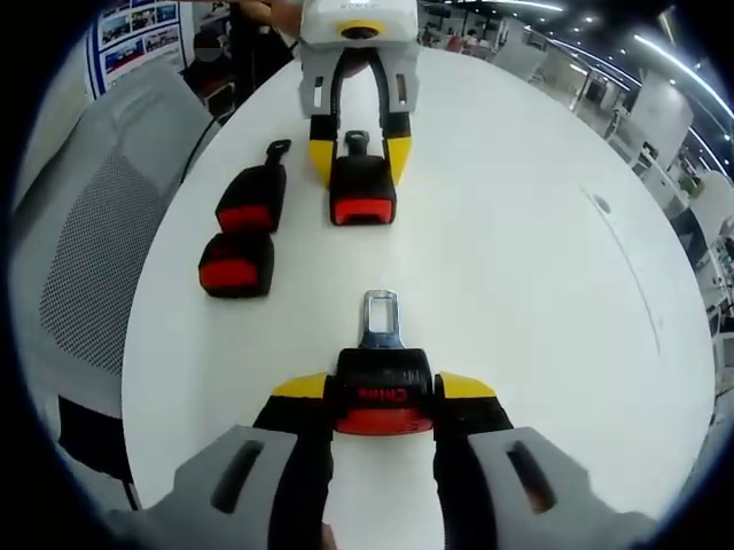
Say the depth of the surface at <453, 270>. 178 mm.
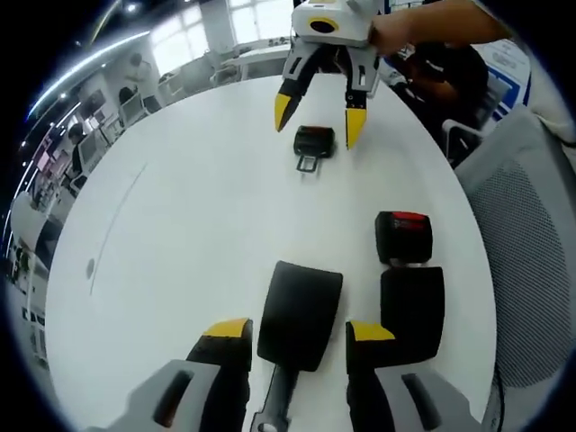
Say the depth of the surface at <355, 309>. 141 mm.
